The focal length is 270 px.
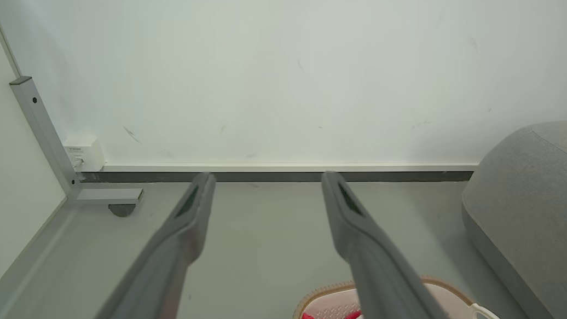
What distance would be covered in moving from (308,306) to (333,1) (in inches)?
24.11

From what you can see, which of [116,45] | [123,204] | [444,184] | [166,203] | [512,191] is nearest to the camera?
[512,191]

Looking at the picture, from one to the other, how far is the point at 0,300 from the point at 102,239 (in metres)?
0.219

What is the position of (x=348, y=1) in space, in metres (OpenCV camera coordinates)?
(0.145, -0.353, 0.600)

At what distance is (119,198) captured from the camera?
0.659 m

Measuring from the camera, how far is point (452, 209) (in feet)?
2.659

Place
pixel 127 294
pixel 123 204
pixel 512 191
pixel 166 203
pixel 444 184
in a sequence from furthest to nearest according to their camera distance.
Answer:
pixel 444 184
pixel 166 203
pixel 123 204
pixel 512 191
pixel 127 294

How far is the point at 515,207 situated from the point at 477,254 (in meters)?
0.214

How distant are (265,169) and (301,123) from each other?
0.180 metres

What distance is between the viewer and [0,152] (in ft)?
1.468

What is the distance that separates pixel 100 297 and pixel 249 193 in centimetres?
44.4

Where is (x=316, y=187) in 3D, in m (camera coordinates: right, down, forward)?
(0.105, 0.090, 0.854)

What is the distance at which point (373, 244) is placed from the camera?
74 mm

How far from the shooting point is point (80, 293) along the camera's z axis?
521mm

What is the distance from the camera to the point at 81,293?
52.2 centimetres

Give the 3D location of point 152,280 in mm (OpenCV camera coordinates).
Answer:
(-32, 30, 63)

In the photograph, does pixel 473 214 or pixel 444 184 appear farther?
pixel 444 184

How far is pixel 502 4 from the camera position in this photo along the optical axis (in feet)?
2.059

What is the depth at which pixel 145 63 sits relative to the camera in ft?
2.068

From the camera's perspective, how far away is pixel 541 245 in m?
0.477

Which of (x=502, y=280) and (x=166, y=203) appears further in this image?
(x=166, y=203)

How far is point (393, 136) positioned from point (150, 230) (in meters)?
0.729
